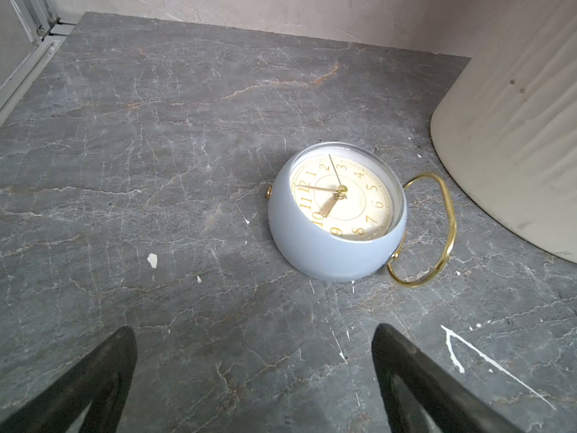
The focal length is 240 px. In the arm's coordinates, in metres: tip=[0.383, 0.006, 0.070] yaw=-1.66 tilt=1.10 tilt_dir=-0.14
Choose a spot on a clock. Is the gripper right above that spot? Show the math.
Clock: pixel (335, 193)
Spot straight below the gripper: (244, 362)
Gap right in the picture: about 0.054 m
Gap up in the picture: about 0.081 m
Picture right, in the arm's axes = (cos(yaw), sin(yaw)) = (cos(-1.66), sin(-1.66)) = (-0.089, -0.996)
Picture up, in the arm's axes = (-sin(yaw), cos(yaw)) = (0.996, -0.089)
Move = gap right * picture right + gap up * picture up = 0.054 * (-0.089, -0.996) + 0.081 * (0.996, -0.089) = (0.076, -0.061) m
Target = tip + move = (0.383, 0.006) + (0.076, -0.061) = (0.459, -0.055) m
Length of the move = sqrt(0.076^2 + (-0.061)^2) = 0.097 m
Lined up (within 0.02 m)? 0.097 >= 0.02, so no
